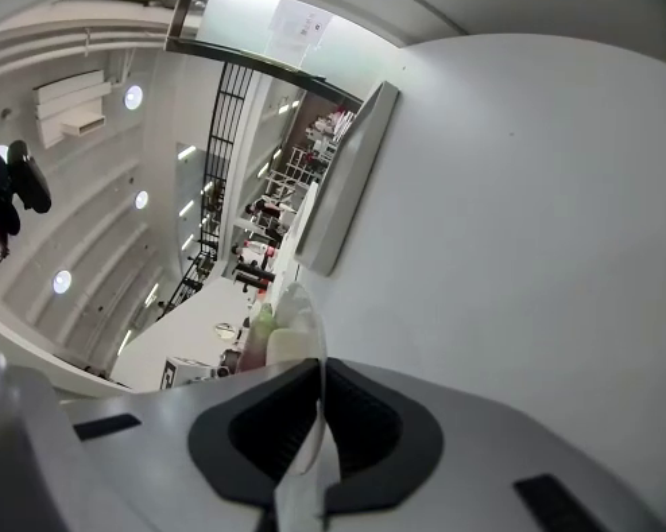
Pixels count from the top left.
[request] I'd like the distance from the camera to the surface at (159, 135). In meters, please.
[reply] It's 3.564 m away.
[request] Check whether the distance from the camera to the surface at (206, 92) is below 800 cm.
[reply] yes
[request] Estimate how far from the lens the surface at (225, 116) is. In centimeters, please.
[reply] Somewhere near 397.5 cm.
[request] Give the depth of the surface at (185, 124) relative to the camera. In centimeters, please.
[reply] Its depth is about 368.8 cm.
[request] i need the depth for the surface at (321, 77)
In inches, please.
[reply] Depth: 51.2 in.
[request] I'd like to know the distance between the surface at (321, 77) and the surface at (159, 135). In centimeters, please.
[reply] It comes to 514.8 cm.
